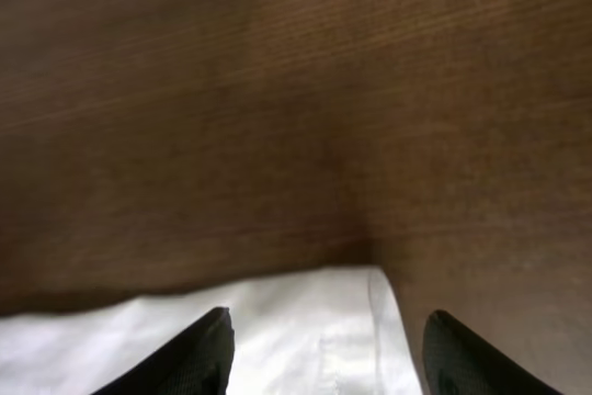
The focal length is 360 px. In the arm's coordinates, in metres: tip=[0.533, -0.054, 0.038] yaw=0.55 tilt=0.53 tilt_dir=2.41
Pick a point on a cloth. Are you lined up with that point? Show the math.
Cloth: at (320, 330)
Going straight down, the gripper lands at: (346, 296)
Gap right in the picture: about -0.011 m
Gap up in the picture: about -0.013 m
Picture right, in the arm's axes = (cos(yaw), sin(yaw)) = (cos(0.55), sin(0.55)) = (0.853, 0.523)
Picture up, in the arm's axes = (-sin(yaw), cos(yaw)) = (-0.523, 0.853)
Move = gap right * picture right + gap up * picture up = -0.011 * (0.853, 0.523) + (-0.013) * (-0.523, 0.853) = (-0.003, -0.017) m
Goal = tip + move = (0.533, -0.054) + (-0.003, -0.017) = (0.530, -0.071) m
Distance to move = sqrt((-0.003)^2 + (-0.017)^2) = 0.017 m
Lined up (within 0.02 m)? 0.017 < 0.02, so yes
